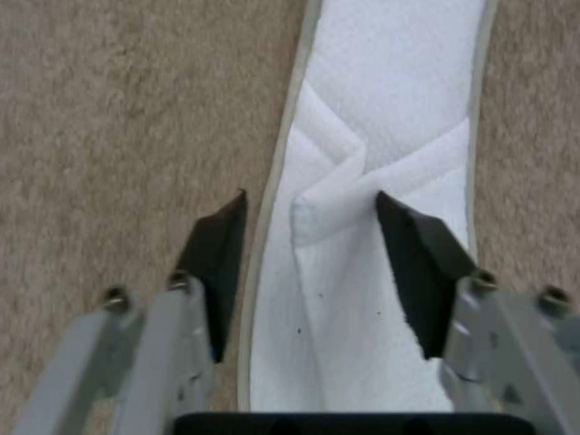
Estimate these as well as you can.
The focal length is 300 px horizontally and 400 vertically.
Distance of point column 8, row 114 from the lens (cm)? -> 13.3 cm.
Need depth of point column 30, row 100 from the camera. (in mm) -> Point column 30, row 100 sits about 133 mm away.
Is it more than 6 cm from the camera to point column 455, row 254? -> Yes
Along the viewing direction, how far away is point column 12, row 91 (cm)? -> Roughly 13.3 cm from the viewpoint.
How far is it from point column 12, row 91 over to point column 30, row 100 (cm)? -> Somewhere around 0.9 cm.
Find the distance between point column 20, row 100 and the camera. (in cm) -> 13.3 cm or so.
